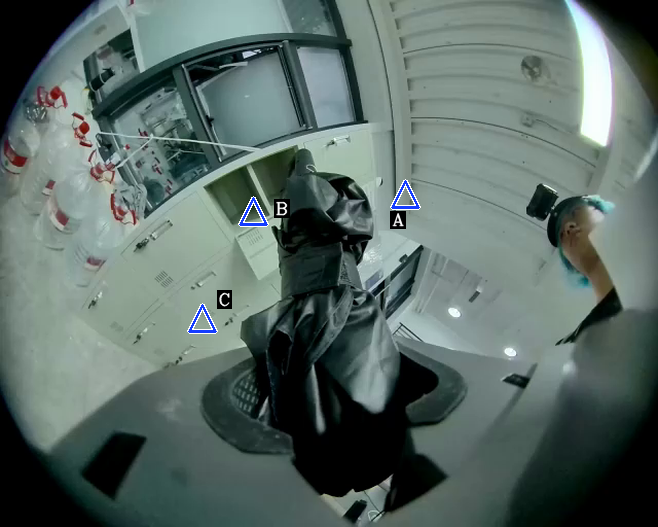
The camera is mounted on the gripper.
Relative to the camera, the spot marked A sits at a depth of 70.8 inches.
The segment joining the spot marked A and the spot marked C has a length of 91.4 inches.
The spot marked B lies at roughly 32.2 inches from the camera.
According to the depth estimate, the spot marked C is 25.3 inches from the camera.
